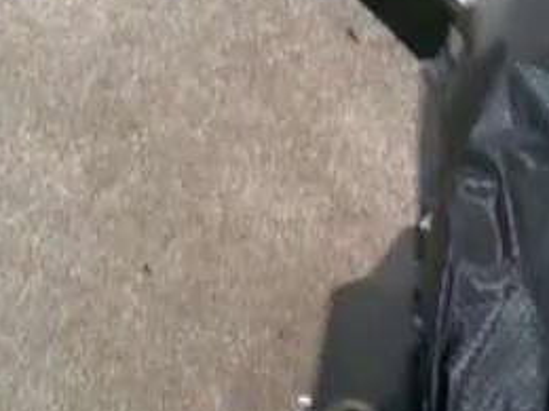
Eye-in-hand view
From the lens, the point at [305, 226] is about 0.423 metres away.
Looking through the camera, the point at [336, 154] is about 0.455 metres away.
The Euclidean distance from the point at [305, 226] to the point at [279, 220] measures 0.017 metres.
For the point at [404, 62] versus the point at [229, 249], the deeper object is the point at [404, 62].
When the point at [376, 365] and the point at [279, 220] are compared by distance to the camera, the closer is the point at [376, 365].
The vector from the point at [408, 55] to the point at [404, 62] has a length of 0.006 metres.
The point at [336, 154] and the point at [376, 365] are 0.354 metres apart.
